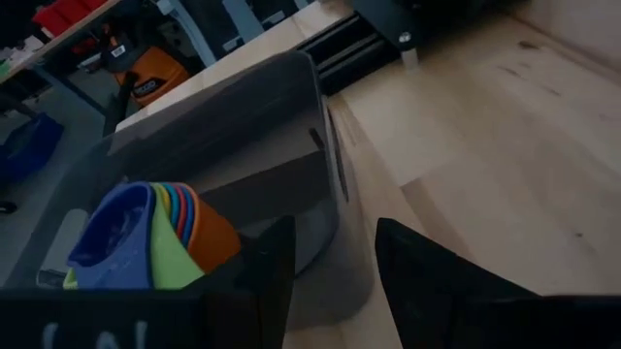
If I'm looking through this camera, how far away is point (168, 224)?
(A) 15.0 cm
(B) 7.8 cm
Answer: (A) 15.0 cm
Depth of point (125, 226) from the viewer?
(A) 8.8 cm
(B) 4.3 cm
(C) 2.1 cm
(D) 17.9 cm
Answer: (D) 17.9 cm
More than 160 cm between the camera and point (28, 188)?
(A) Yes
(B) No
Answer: (A) Yes
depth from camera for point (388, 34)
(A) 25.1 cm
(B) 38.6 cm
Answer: (A) 25.1 cm
